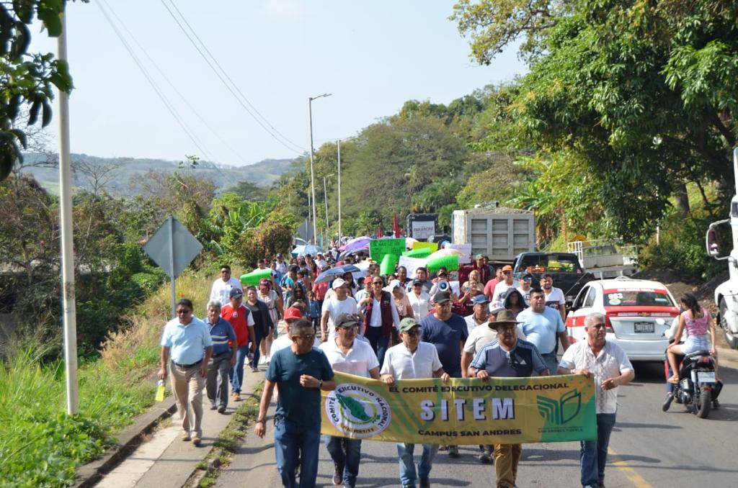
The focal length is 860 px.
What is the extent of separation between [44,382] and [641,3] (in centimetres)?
1425

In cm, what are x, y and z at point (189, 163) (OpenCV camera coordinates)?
(-1436, -648, 6881)

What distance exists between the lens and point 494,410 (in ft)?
25.6

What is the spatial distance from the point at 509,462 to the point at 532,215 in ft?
88.5

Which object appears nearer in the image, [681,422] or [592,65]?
[681,422]

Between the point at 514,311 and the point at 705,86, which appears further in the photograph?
the point at 705,86

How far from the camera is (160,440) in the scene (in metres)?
10.8

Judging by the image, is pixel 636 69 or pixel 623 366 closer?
pixel 623 366

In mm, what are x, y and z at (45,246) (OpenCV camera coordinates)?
(-9164, 72, 24422)

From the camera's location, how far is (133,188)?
68.7 metres

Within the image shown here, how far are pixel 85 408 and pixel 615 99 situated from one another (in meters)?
14.7

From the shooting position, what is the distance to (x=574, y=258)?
24359 millimetres

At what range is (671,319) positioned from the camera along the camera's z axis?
1413 cm

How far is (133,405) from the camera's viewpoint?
12.3m

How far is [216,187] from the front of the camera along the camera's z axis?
69.2 metres

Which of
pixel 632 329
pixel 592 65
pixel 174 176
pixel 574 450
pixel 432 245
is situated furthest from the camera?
pixel 174 176

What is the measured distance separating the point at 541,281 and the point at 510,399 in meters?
6.73

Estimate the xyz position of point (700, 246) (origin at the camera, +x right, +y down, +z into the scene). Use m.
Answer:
(10.41, 0.08, 27.03)

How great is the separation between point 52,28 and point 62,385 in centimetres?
944

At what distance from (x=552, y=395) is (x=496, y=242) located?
86.4 feet

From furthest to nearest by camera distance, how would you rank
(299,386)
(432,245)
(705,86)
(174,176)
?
(174,176) > (432,245) > (705,86) > (299,386)

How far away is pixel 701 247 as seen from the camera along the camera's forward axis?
88.2ft

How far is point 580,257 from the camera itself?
31.2m
